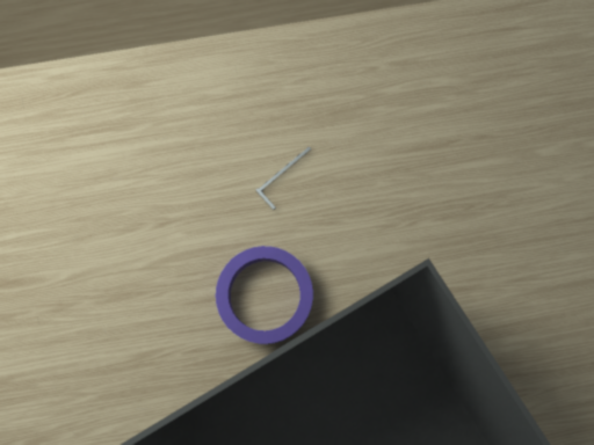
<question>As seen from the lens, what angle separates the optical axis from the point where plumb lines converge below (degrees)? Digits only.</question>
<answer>13</answer>
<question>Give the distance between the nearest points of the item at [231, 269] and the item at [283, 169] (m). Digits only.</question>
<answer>0.04</answer>
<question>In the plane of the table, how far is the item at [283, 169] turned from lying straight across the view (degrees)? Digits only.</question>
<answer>42</answer>
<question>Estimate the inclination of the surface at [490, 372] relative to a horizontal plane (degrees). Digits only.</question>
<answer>89</answer>
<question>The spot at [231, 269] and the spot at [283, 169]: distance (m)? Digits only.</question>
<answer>0.13</answer>
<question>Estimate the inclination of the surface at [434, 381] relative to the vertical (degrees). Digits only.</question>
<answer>90</answer>
